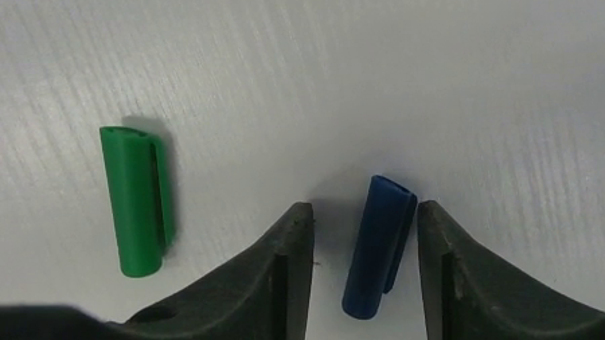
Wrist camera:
Question: Could you tell me how long the green cap seen at (136,200) is in the real world? A rough figure will do.
Answer: Approximately 4 cm.

Question: Confirm or deny: the green cap seen at (136,200) is wider than 3 cm.
Answer: No.

Question: Depth reading at the green cap seen at (136,200)? A rough figure will do.
Answer: Around 14 cm.

Question: What is the distance between the camera and the blue cap seen at (378,246)? A rough figure will do.
Answer: It's about 15 cm away.

Question: what's the real distance the green cap seen at (136,200) to the blue cap seen at (378,246)
A rough figure will do.
Answer: That's roughly 7 cm.

